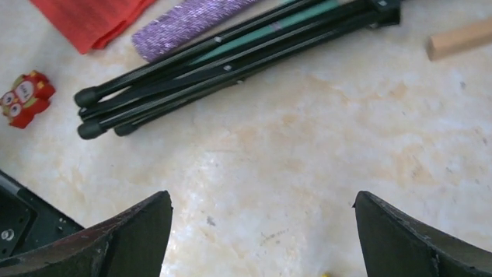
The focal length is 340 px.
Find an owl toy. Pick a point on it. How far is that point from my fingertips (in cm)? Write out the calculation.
Where the fingertips would meet: pixel (263, 196), depth ≈ 14.9 cm
Owl toy: pixel (23, 101), depth ≈ 43.3 cm
Forward = object depth − fingertip depth = 43.3 − 14.9 = 28.4 cm
Right of the fingertips ≈ -32.0 cm
Down from the fingertips ≈ -8.4 cm
Distance = √(forward² + right² + down²) = √(28.4² + (-32.0)² + (-8.4)²) = 43.6 cm
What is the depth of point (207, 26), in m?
0.383
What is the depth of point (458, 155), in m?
0.302
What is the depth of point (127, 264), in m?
0.100
